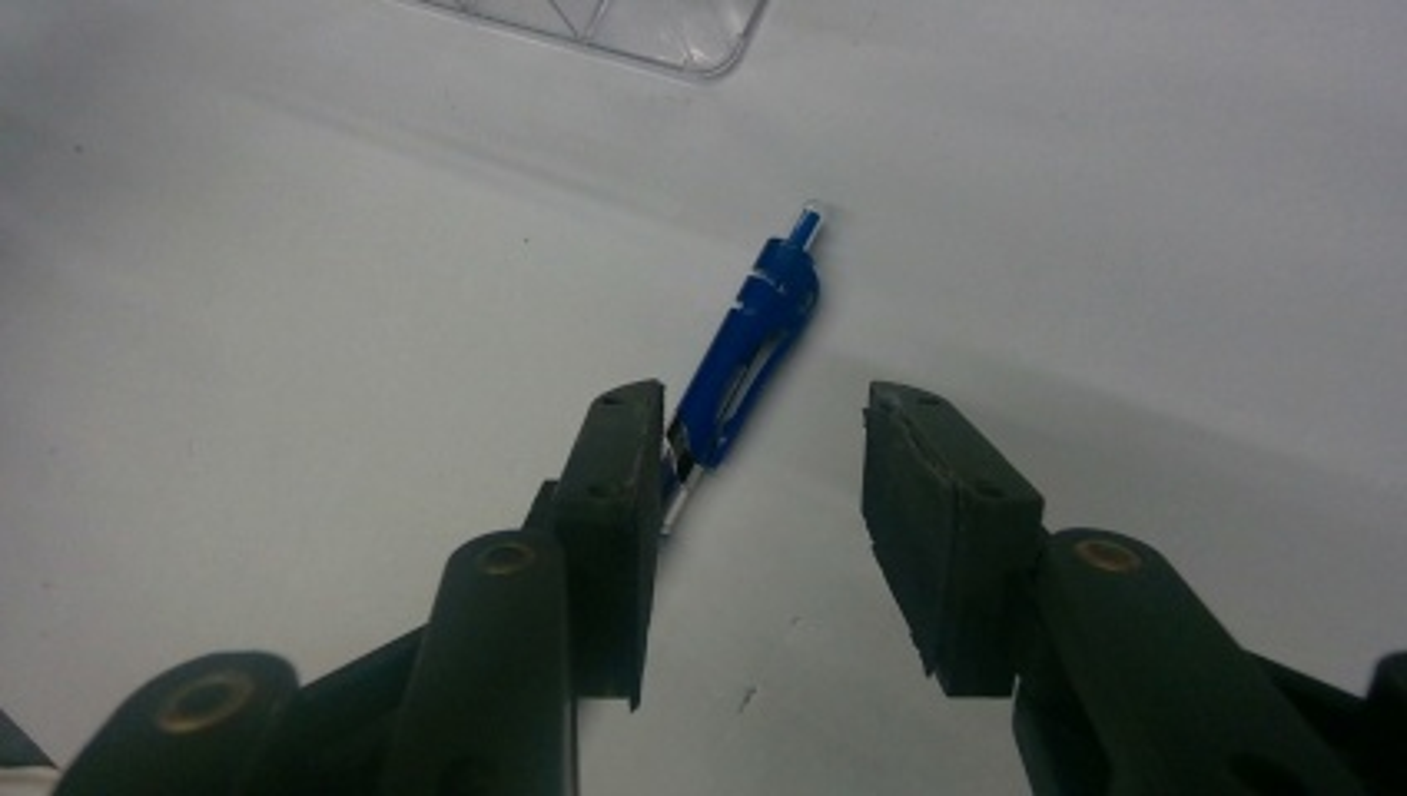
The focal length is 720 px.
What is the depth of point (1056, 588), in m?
0.063
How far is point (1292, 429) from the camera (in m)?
0.125
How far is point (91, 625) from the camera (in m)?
0.211
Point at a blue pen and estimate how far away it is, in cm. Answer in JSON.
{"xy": [774, 306], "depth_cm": 15.0}
